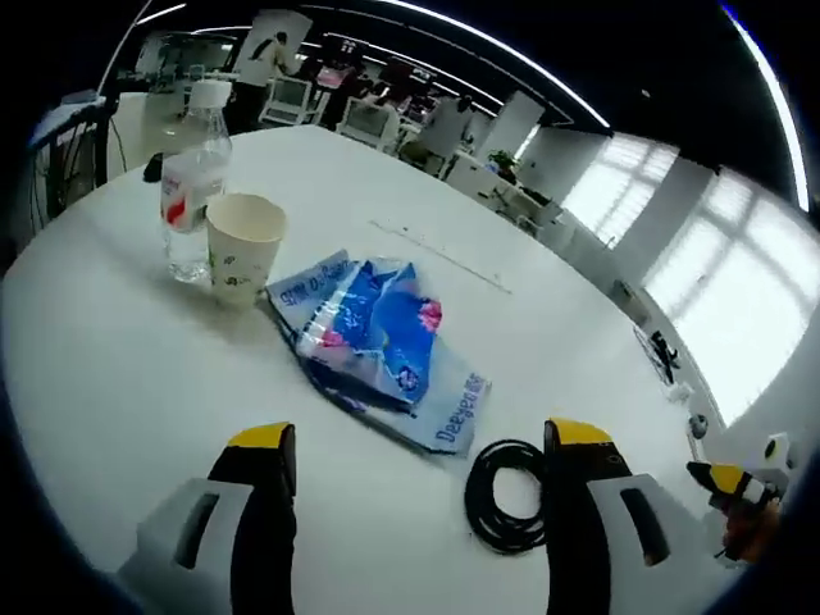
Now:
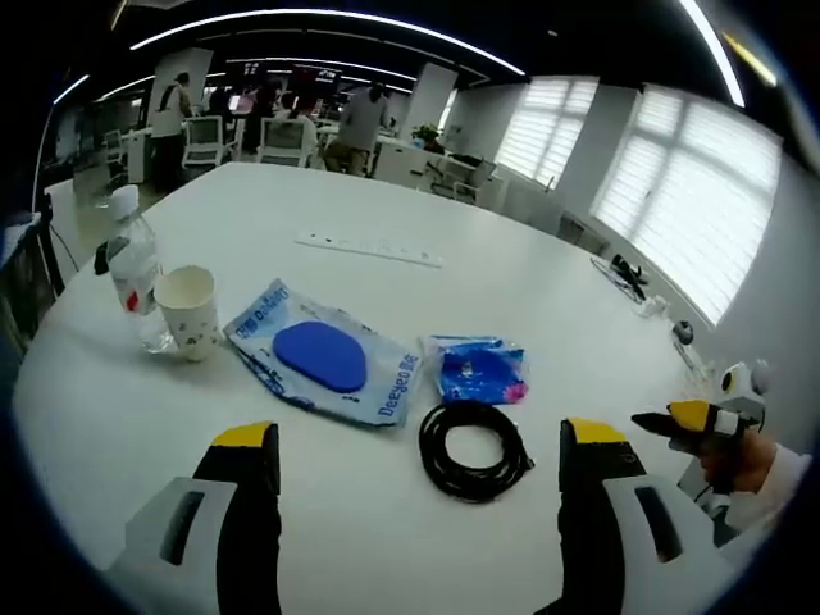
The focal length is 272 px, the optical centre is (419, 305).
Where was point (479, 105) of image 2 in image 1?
[559, 146]
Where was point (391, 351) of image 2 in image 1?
[459, 364]
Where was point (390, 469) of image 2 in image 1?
[427, 502]
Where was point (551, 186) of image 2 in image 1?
[610, 245]
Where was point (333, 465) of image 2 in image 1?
[364, 484]
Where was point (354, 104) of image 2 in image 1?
[439, 110]
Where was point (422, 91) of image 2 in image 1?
[506, 117]
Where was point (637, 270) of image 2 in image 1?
[673, 353]
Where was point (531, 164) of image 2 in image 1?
[595, 218]
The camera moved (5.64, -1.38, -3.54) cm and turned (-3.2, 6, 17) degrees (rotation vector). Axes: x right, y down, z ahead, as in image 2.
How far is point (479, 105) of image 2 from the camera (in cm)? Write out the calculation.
In image 1: (559, 146)
Lens distortion: too large to triangulate
Depth ~ 467.3 cm
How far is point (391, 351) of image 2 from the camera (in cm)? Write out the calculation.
In image 1: (459, 364)
Lens distortion: small
Corrected for the turn = (459, 364) rotated by (3.2, -6, -17) degrees = (443, 338)
Shift in x = 443 - 391 = 52 px
Pixels from centre = 443 - 419 = 24 px
Depth = (focal length * move right - pixels from centre * move ahead) / shift = (272 * 5.64 - 24 * (-3.54)) / 52 = (1534.08 - (-84.96)) / 52 = 1619.04 / 52 = 31.1 cm
